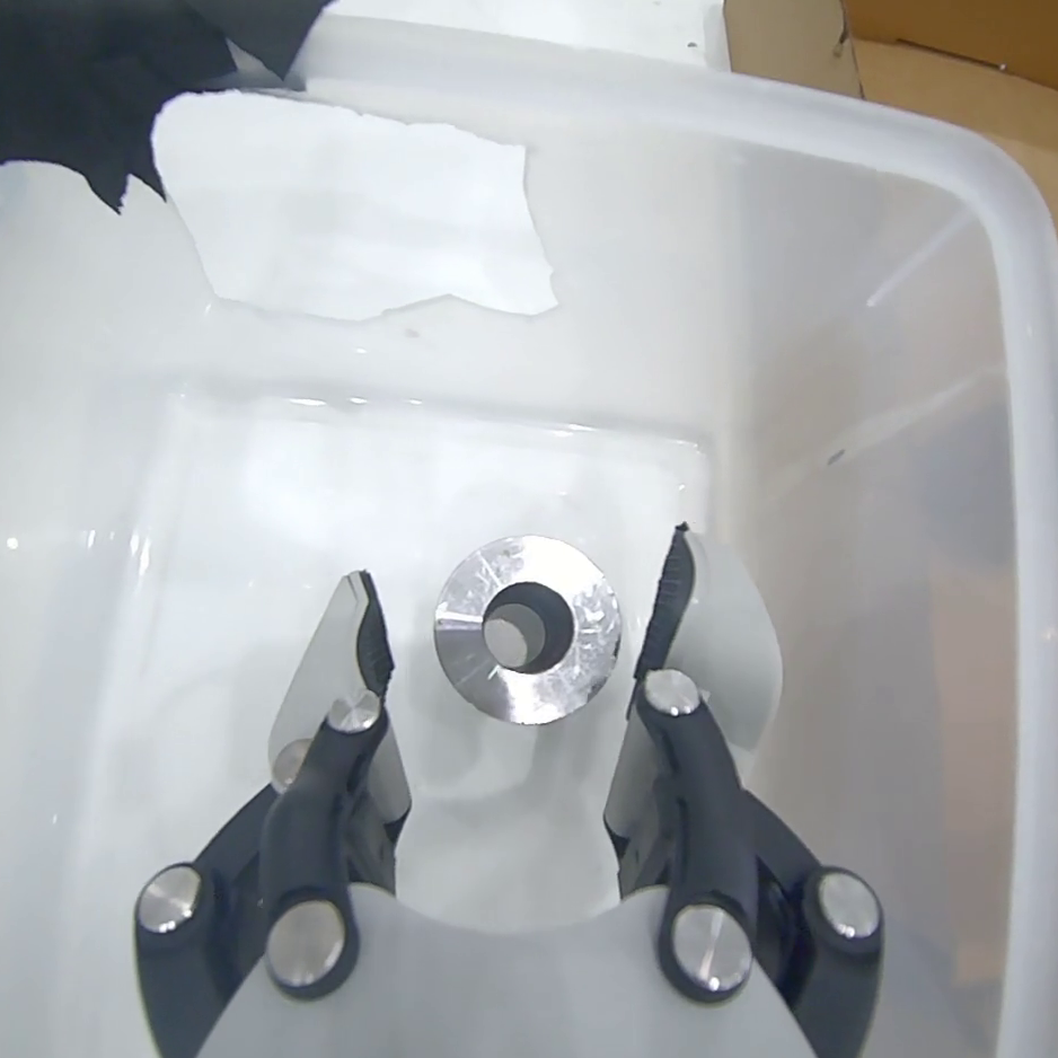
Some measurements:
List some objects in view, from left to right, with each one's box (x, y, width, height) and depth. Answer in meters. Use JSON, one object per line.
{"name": "white torn paper", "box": [152, 91, 404, 228], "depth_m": 0.099}
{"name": "silver metal ring", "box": [434, 535, 187, 190], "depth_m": 0.114}

